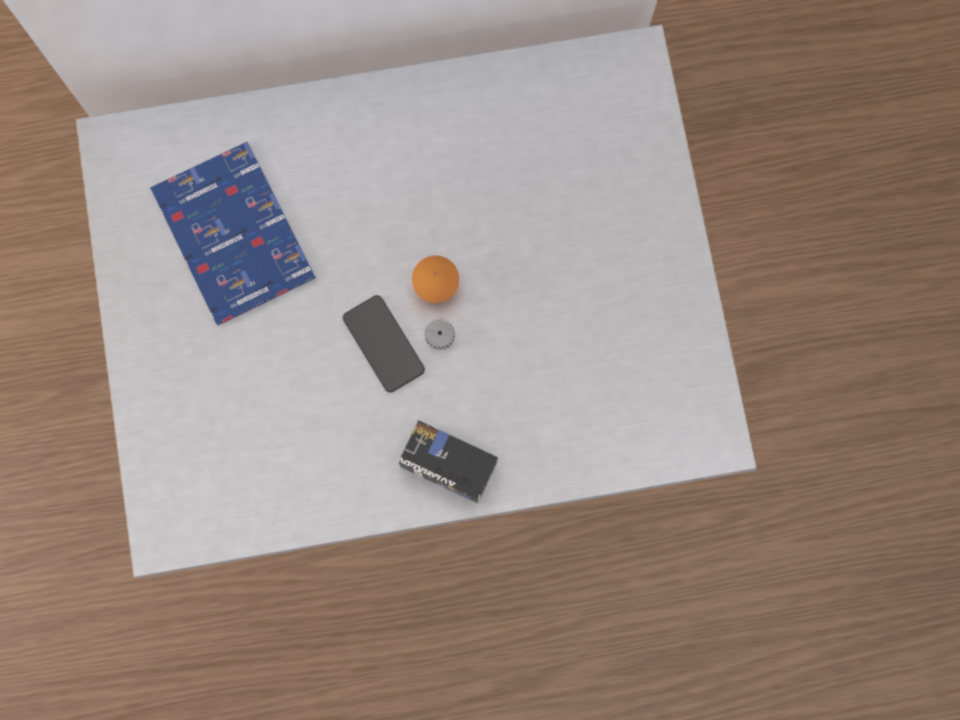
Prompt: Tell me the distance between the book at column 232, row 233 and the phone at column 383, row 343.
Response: 0.29 meters

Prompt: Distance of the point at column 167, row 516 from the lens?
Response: 2.10 meters

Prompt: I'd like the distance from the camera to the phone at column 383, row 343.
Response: 2.14 meters

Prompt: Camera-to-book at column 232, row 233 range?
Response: 2.17 meters

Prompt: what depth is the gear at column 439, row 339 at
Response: 2.13 meters

